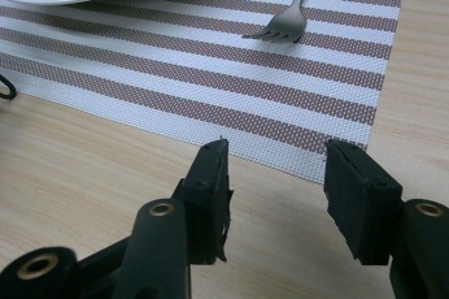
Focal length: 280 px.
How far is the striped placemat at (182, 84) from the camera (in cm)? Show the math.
Real span: about 23.7 cm
Opposite edges: (14, 84), (382, 84)
Span in the image = 382 - 14 = 368 px
Distance from the camera = focal length * real span / span in the image = 280 * 23.7 / 368 = 18.0 cm
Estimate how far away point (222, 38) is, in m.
0.185
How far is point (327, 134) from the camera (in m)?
0.142
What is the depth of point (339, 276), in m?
0.112
